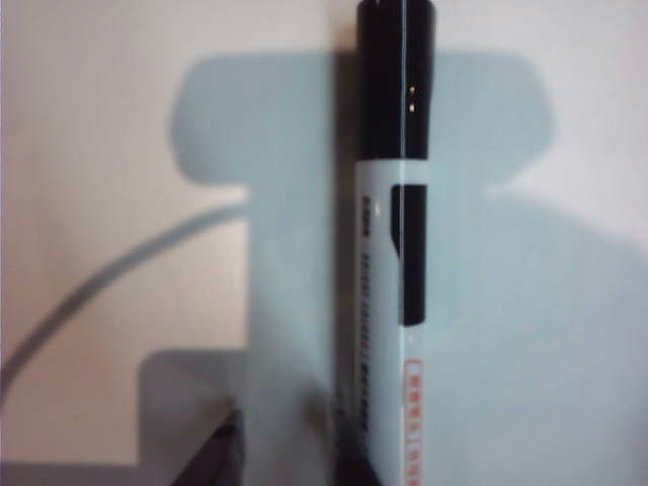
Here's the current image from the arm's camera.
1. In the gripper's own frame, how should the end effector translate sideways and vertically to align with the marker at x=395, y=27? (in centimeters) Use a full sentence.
Move the gripper 2.0 cm to the right and 7.1 cm up.
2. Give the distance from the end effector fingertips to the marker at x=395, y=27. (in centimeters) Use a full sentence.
Measured at the fingertips, my distance to the marker at x=395, y=27 is 7.9 cm.
